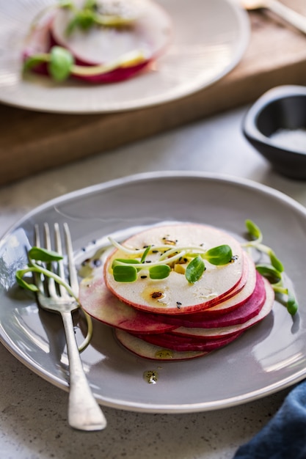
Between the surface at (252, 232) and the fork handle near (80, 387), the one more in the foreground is the fork handle near (80, 387).
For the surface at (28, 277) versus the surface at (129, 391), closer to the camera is the surface at (129, 391).
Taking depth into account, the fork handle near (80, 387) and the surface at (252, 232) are 226 millimetres apart.
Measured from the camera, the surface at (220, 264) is 702 millimetres away.
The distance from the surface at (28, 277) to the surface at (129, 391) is 148 millimetres.
